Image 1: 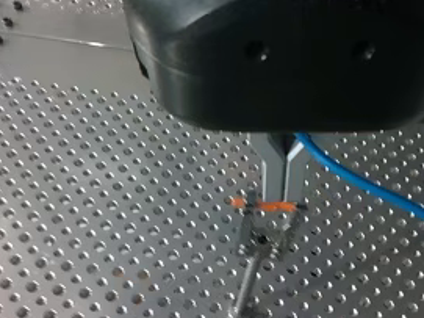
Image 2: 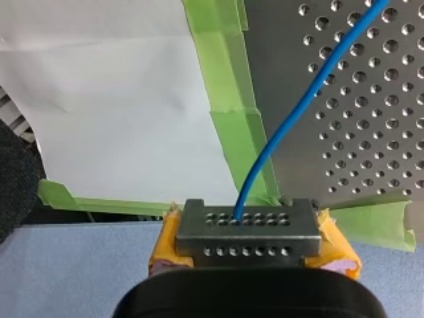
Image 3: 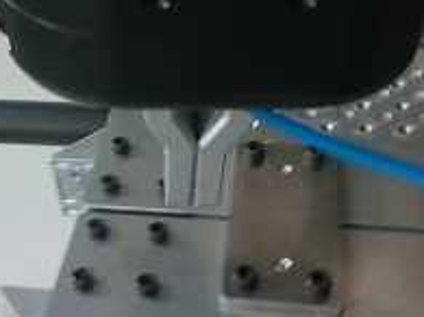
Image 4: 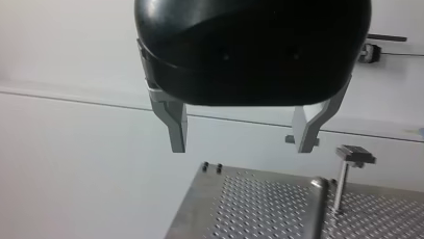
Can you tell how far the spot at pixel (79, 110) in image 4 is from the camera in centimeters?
119.8
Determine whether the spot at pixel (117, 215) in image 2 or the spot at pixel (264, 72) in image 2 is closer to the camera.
spot at pixel (264, 72) in image 2
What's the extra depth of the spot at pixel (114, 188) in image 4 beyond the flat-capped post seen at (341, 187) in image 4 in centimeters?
72.7
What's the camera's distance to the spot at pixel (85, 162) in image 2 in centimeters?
47.0
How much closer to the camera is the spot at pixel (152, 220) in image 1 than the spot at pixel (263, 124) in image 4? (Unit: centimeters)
70.5
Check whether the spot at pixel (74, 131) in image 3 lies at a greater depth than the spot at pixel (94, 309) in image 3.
yep
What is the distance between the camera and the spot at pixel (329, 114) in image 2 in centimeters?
29.8
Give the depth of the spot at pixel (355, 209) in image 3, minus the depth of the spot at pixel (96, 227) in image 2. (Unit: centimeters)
-18.6
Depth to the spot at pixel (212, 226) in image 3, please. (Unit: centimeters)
31.3
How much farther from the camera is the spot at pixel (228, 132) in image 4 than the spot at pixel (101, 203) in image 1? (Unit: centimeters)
71.8
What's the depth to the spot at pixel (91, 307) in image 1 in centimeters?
36.9
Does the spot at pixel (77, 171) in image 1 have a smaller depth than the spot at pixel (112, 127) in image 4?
yep
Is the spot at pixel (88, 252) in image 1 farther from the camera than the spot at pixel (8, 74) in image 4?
nope
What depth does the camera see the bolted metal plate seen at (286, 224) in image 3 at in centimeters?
31.0
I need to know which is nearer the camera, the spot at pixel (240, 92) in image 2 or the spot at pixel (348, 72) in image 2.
spot at pixel (348, 72) in image 2
